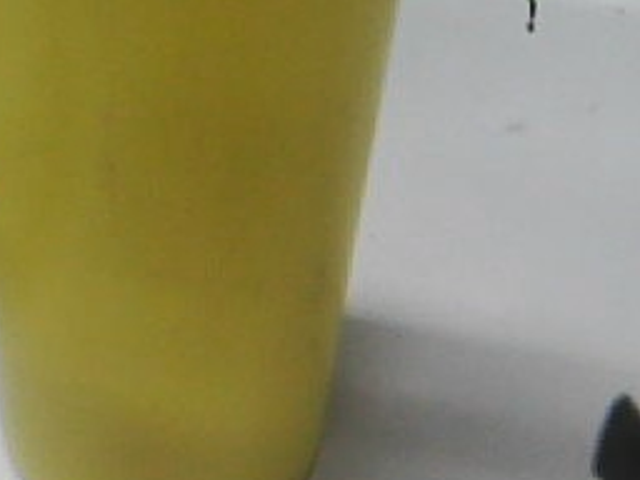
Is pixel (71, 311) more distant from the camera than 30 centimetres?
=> no
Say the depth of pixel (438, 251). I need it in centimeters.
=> 28.1 centimetres
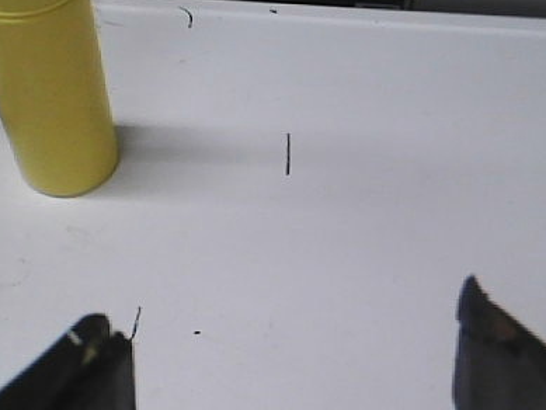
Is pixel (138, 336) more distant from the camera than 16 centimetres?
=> yes
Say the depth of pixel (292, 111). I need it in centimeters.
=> 49.7 centimetres
